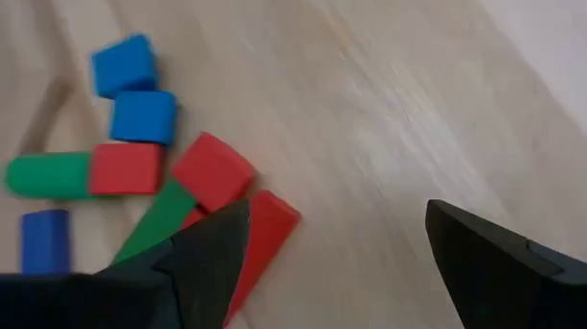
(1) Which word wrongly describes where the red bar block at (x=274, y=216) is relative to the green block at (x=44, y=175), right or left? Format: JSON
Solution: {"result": "left"}
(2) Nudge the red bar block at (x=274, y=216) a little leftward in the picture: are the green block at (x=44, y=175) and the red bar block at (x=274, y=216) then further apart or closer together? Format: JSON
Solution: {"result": "closer together"}
